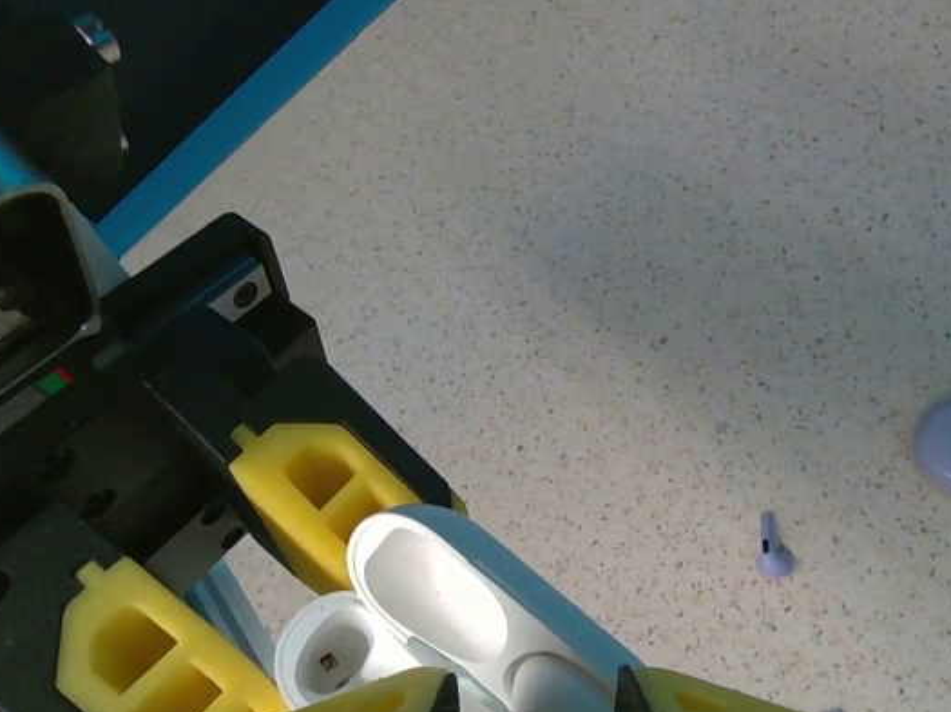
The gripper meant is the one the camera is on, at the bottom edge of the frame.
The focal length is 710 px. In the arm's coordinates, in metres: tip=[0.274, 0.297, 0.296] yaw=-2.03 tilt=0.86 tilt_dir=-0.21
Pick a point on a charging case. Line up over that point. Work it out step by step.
Charging case: at (441, 598)
Going straight down, the gripper lands at: (554, 702)
Offset right in the image: about -0.019 m
Offset up in the image: about 0.015 m
Image right, in the arm's axes = (cos(yaw), sin(yaw)) = (cos(-2.03), sin(-2.03)) = (-0.443, -0.896)
Image up, in the arm's axes = (-sin(yaw), cos(yaw)) = (0.896, -0.443)
Move = offset right * image right + offset up * image up = -0.019 * (-0.443, -0.896) + 0.015 * (0.896, -0.443) = (0.022, 0.010) m
New position = tip + move = (0.274, 0.297) + (0.022, 0.010) = (0.296, 0.307) m
Distance to move = sqrt(0.022^2 + 0.010^2) = 0.024 m
Lined up before the move (within 0.02 m)? 0.024 >= 0.02, so no
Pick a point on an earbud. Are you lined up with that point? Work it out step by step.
Earbud: at (774, 562)
Going straight down, the gripper lands at: (554, 702)
Offset right in the image: about 0.044 m
Offset up in the image: about 0.065 m
Image right, in the arm's axes = (cos(yaw), sin(yaw)) = (cos(-2.03), sin(-2.03)) = (-0.443, -0.896)
Image up, in the arm's axes = (-sin(yaw), cos(yaw)) = (0.896, -0.443)
Move = offset right * image right + offset up * image up = 0.044 * (-0.443, -0.896) + 0.065 * (0.896, -0.443) = (0.039, -0.068) m
New position = tip + move = (0.274, 0.297) + (0.039, -0.068) = (0.313, 0.229) m
Distance to move = sqrt(0.039^2 + (-0.068)^2) = 0.078 m
Lined up (within 0.02 m)? 0.078 >= 0.02, so no
